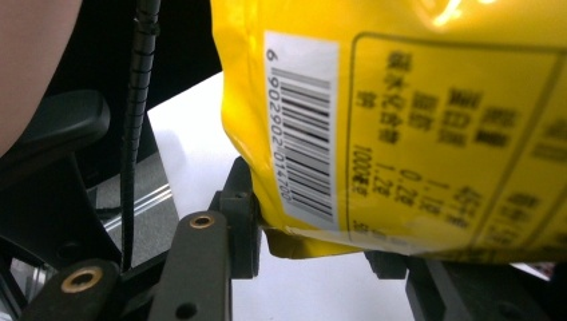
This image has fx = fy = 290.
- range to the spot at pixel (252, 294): 190 mm.
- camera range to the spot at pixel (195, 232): 67 mm.
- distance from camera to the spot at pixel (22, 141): 224 mm.
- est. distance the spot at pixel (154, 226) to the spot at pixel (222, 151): 957 mm.
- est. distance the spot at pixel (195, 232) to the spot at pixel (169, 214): 1159 mm.
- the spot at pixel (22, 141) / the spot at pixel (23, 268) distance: 1172 mm.
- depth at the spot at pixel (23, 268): 1043 mm.
